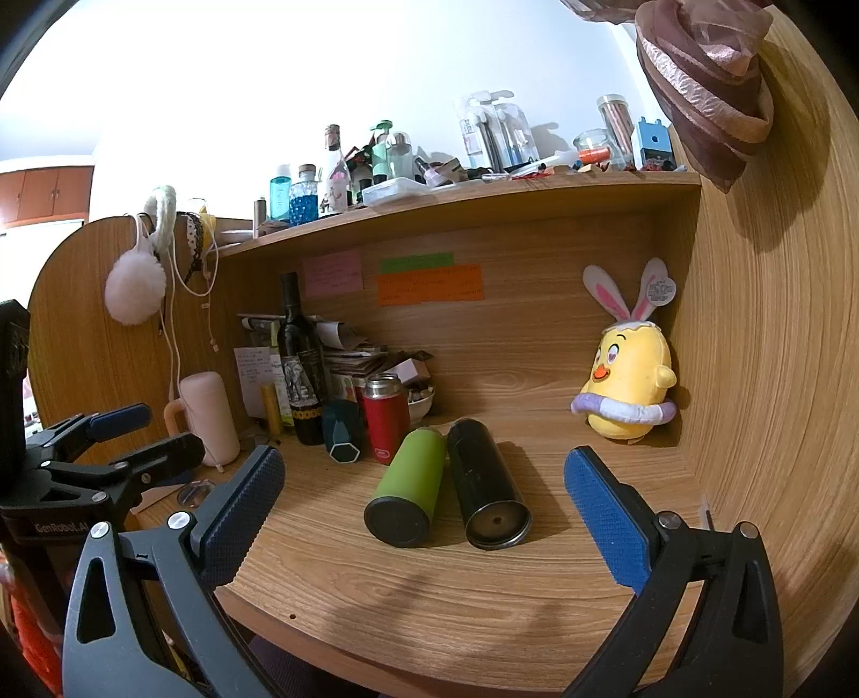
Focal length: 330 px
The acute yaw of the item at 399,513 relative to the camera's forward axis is 11°.
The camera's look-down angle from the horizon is 11°.
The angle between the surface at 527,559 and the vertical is 90°.
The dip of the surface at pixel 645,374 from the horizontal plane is 66°.
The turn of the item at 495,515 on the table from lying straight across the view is 85°.
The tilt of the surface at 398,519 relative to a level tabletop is 88°.
